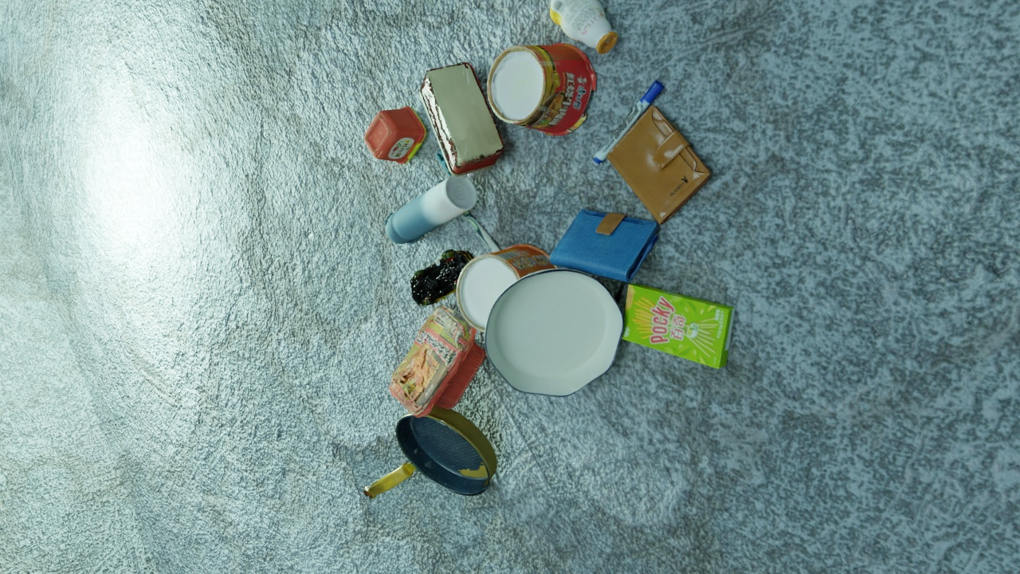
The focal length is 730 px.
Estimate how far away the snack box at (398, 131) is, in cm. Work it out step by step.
Edge pixels: (364, 134), (426, 134)
Physical size: about 11.1 cm
Size in pixels = 426 - 364 = 62 px
Depth = focal length * physical size / size in pixels = 730 * 11.1 / 62 = 130.7 cm
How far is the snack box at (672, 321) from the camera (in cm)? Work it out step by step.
Edge pixels: (624, 312), (731, 338)
Physical size: about 15.5 cm
Size in pixels = sqrt((731 - 624)^2 + (338 - 312)^2) = 110 px
Depth = focal length * physical size / size in pixels = 730 * 15.5 / 110 = 102.9 cm
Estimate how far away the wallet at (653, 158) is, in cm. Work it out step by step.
Edge pixels: (628, 130), (688, 200)
Physical size: about 12.7 cm
Size in pixels = sqrt((688 - 628)^2 + (200 - 130)^2) = 92 px
Depth = focal length * physical size / size in pixels = 730 * 12.7 / 92 = 100.8 cm
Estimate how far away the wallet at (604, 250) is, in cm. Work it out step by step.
Edge pixels: (563, 234), (648, 254)
Physical size: about 12.5 cm
Size in pixels = sqrt((648 - 563)^2 + (254 - 234)^2) = 87 px
Depth = focal length * physical size / size in pixels = 730 * 12.5 / 87 = 104.9 cm
